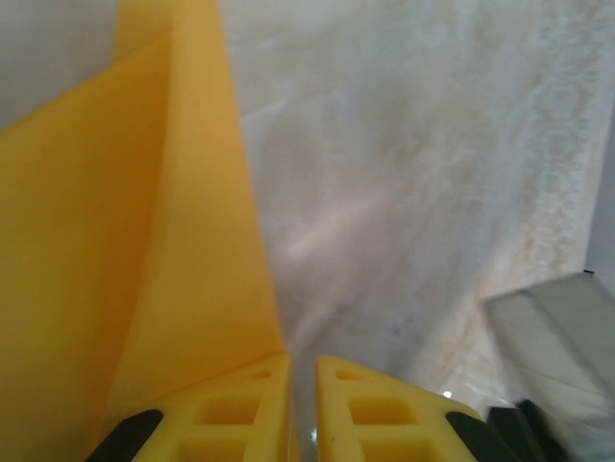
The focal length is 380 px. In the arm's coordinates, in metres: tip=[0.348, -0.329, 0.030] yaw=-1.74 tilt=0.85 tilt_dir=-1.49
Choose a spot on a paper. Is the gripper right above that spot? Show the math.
Paper: at (96, 241)
Spot straight below the gripper: (275, 356)
Error right in the picture ~ -0.039 m
Error up in the picture ~ 0.041 m
Picture right, in the arm's axes = (cos(yaw), sin(yaw)) = (cos(-1.74), sin(-1.74)) = (-0.168, -0.986)
Picture up, in the arm's axes = (-sin(yaw), cos(yaw)) = (0.986, -0.168)
Move = error right * picture right + error up * picture up = -0.039 * (-0.168, -0.986) + 0.041 * (0.986, -0.168) = (0.047, 0.032) m
New position = tip + move = (0.348, -0.329) + (0.047, 0.032) = (0.395, -0.297) m
Length of the move = sqrt(0.047**2 + 0.032**2) = 0.057 m
Lined up (within 0.02 m)? 0.057 >= 0.02, so no
